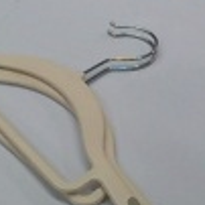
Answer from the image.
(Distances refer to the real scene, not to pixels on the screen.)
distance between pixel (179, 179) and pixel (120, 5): 200 millimetres
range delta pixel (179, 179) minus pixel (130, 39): -104 millimetres
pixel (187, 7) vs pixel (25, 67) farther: pixel (187, 7)
